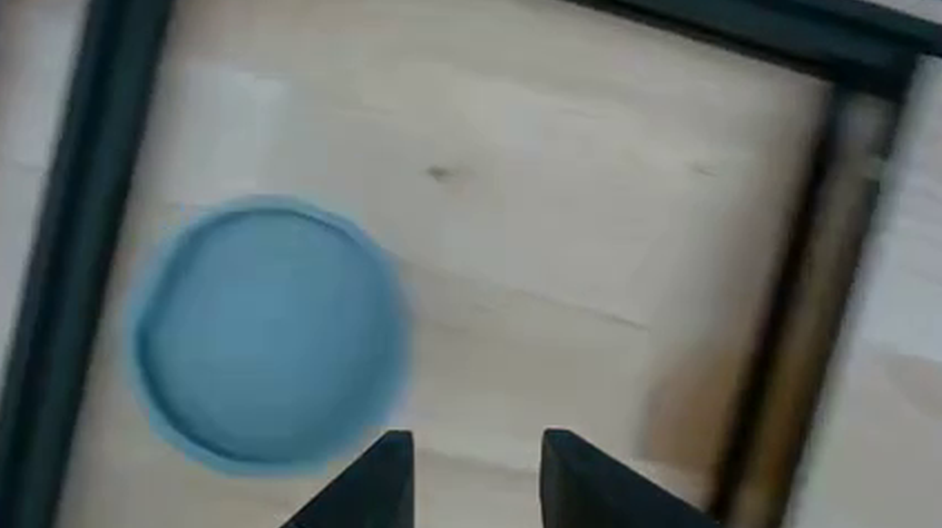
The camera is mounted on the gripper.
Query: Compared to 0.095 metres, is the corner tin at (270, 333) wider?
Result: no
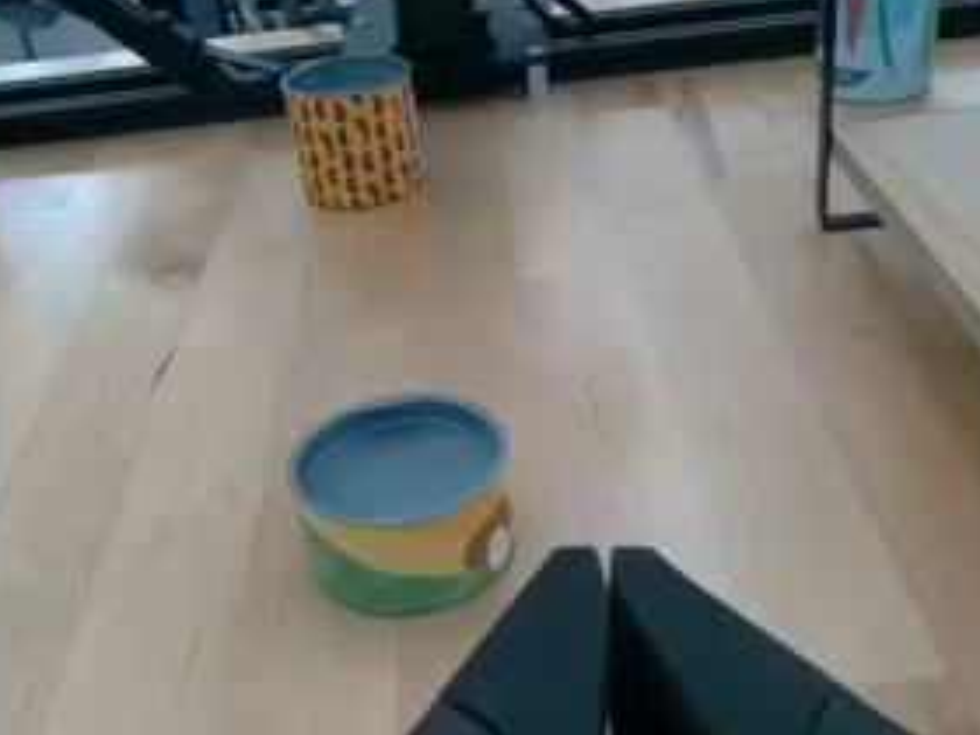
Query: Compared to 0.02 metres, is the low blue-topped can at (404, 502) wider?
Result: yes
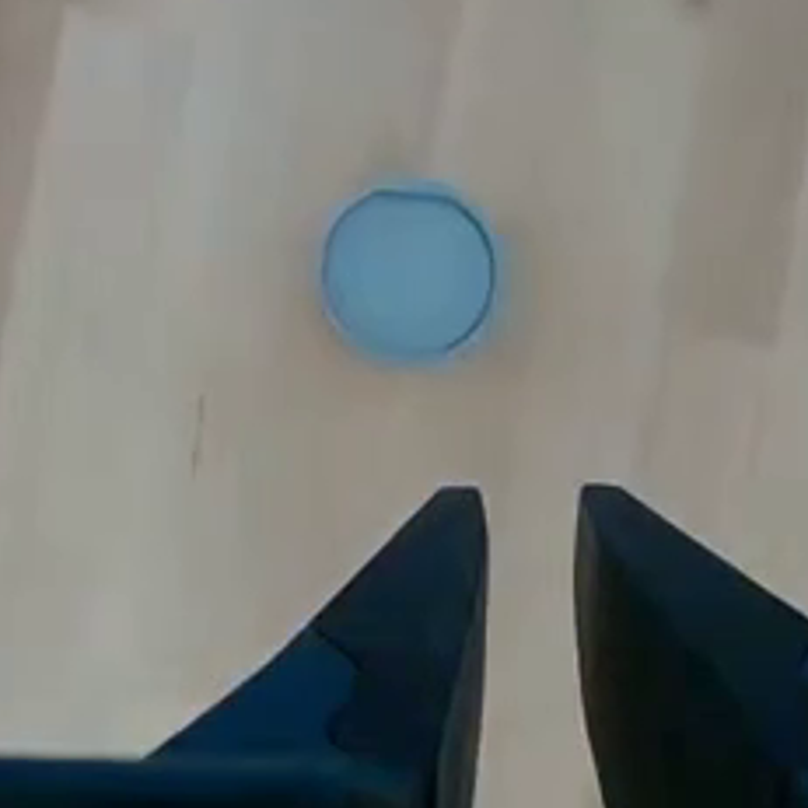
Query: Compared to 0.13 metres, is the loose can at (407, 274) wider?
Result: no
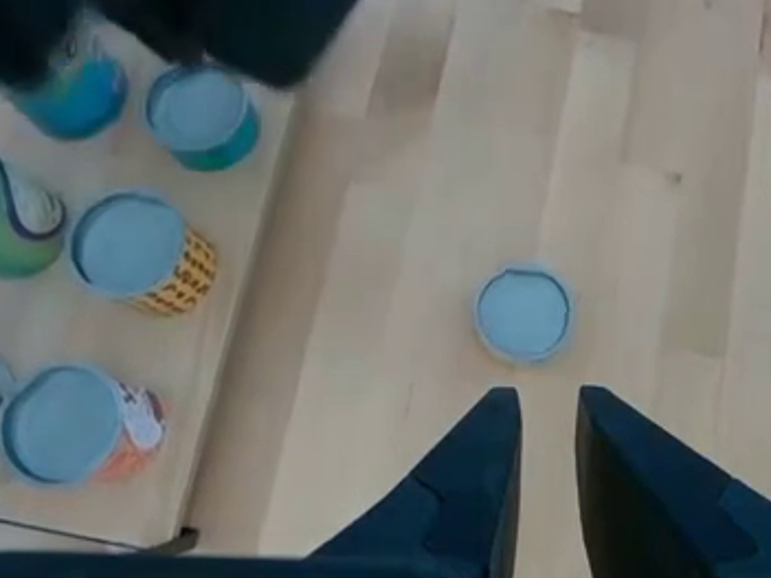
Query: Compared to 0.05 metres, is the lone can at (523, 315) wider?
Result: yes
